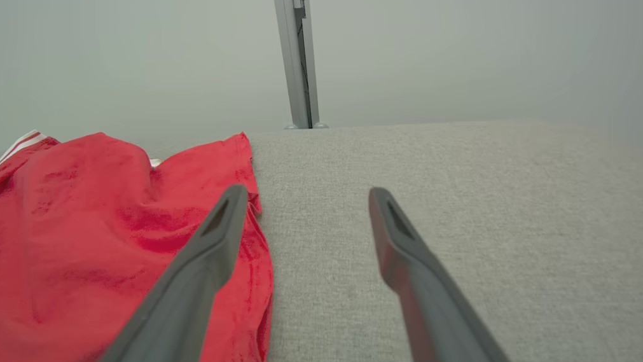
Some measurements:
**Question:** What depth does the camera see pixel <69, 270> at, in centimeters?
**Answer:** ~20 cm

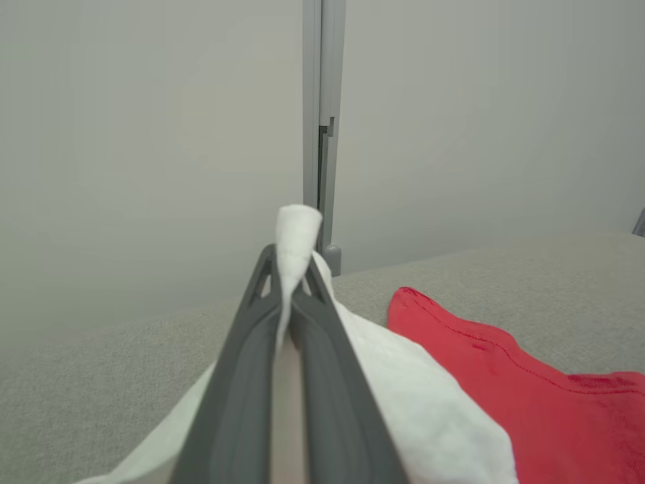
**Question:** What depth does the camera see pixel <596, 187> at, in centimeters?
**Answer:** ~87 cm

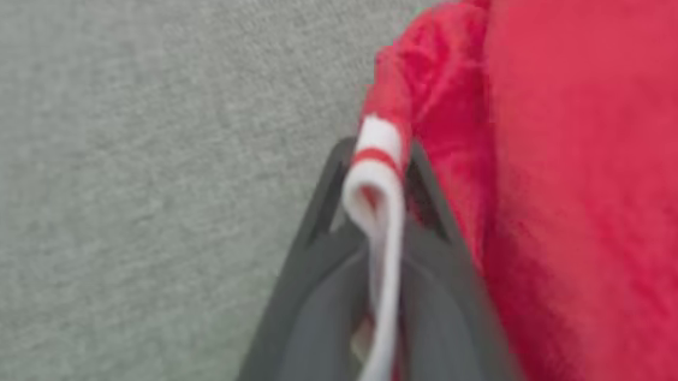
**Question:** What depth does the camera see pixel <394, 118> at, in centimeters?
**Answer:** ~10 cm

